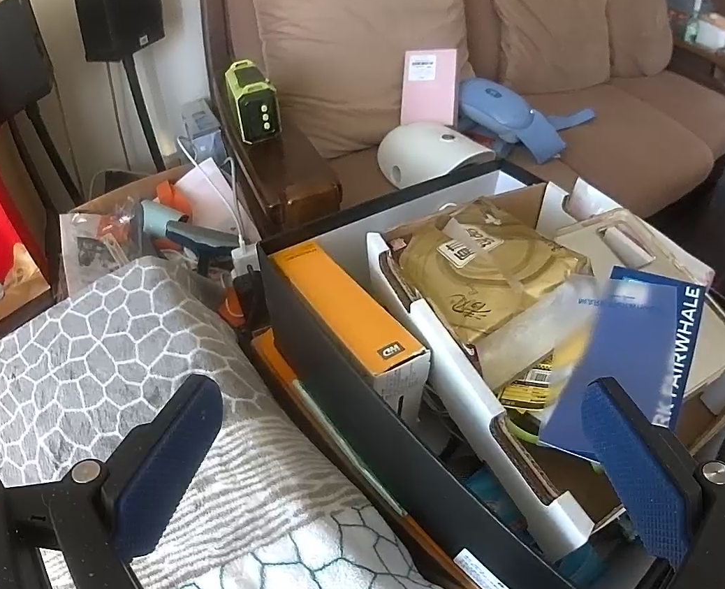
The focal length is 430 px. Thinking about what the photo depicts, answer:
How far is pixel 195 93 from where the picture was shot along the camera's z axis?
1.006 meters

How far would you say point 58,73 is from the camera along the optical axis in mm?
732

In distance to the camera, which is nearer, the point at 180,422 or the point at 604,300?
the point at 180,422

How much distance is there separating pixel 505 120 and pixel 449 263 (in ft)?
2.192

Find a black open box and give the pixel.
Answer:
[348,400]

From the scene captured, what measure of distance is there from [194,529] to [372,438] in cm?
13.4

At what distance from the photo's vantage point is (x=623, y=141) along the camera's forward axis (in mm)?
905

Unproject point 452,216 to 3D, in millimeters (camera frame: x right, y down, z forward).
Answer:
(65, -56, 304)

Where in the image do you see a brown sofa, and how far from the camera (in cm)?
(543, 37), 101.1 cm

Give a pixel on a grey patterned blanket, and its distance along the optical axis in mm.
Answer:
(77, 407), 295 mm

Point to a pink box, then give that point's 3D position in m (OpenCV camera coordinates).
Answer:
[428, 86], at (0.131, -0.425, 0.807)

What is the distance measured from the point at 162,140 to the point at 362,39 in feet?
2.011

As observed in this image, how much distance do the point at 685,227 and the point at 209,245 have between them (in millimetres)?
1611

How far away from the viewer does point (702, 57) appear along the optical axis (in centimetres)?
125.7

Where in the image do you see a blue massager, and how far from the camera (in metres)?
(508, 110), 0.787 metres

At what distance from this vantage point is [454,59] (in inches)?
30.57

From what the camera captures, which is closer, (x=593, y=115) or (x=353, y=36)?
(x=353, y=36)

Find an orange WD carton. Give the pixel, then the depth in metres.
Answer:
(348, 303), 0.282 metres

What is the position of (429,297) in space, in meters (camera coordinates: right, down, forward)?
(0.040, 0.002, 0.260)

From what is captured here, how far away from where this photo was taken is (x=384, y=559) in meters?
0.233

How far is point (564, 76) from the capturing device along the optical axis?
3.563ft

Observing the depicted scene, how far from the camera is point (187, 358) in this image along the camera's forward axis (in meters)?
0.327

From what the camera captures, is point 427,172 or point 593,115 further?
point 593,115
